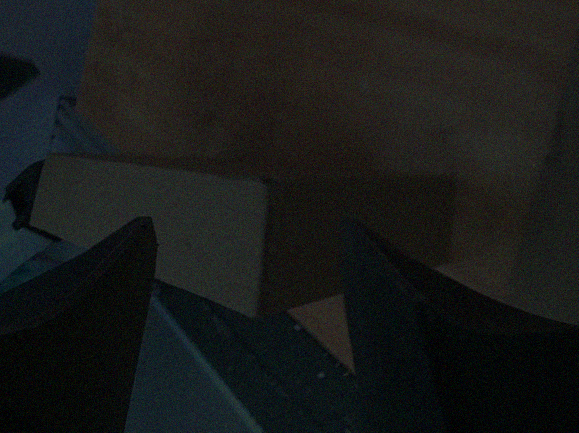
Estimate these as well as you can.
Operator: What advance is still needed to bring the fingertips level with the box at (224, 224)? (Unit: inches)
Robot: 1.5 in.
